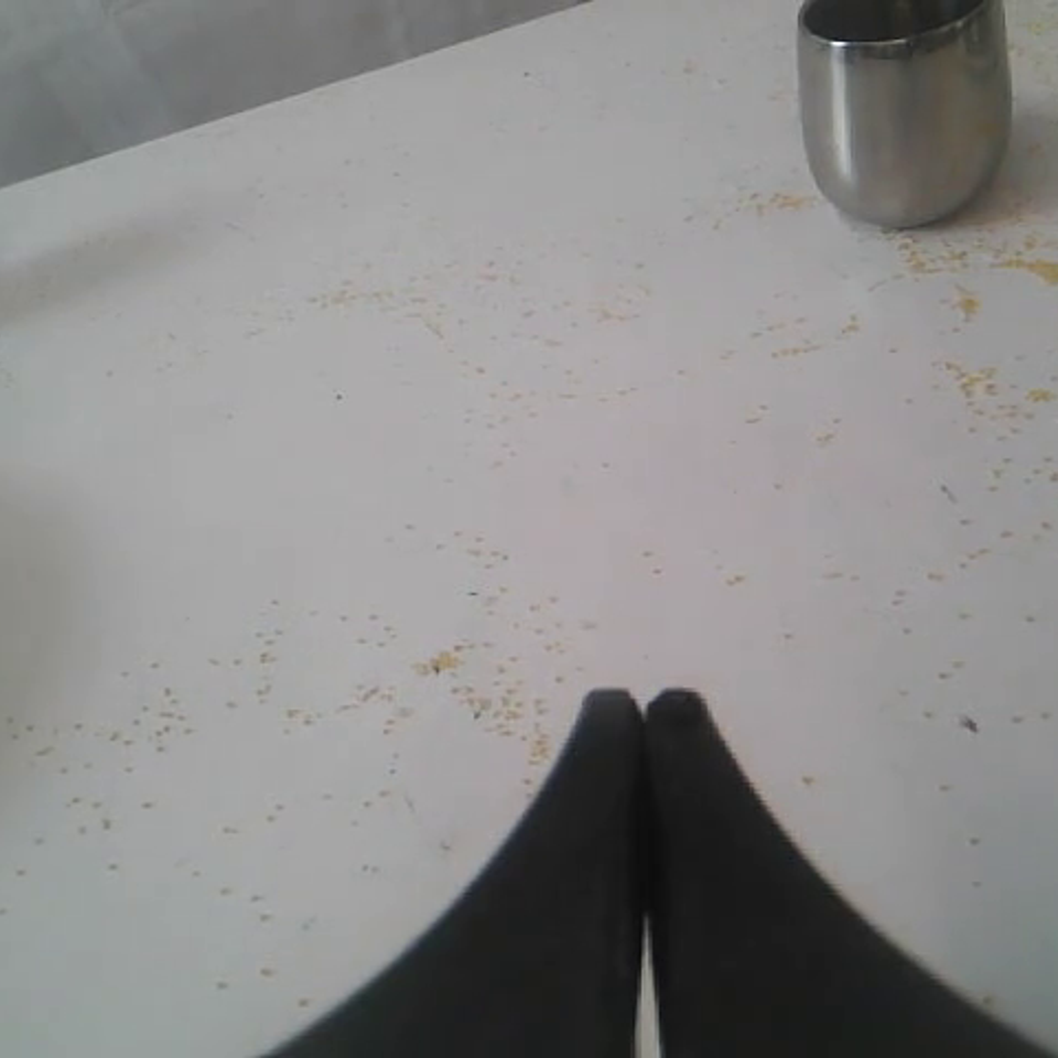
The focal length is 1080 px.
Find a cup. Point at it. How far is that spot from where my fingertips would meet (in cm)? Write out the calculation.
Where the fingertips would meet: at (642, 769), depth ≈ 12.0 cm
Cup: at (907, 82), depth ≈ 35.8 cm
Ahead = object depth - fingertip depth = 35.8 - 12.0 = 23.8 cm
Right of the fingertips ≈ 9.0 cm
Down from the fingertips ≈ -16.2 cm
Total distance = √(ahead² + right² + down²) = √(23.8² + 9.0² + (-16.2)²) = 30.2 cm
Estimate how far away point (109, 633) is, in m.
0.35
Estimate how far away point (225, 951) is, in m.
0.26
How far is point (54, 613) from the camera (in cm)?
36.6
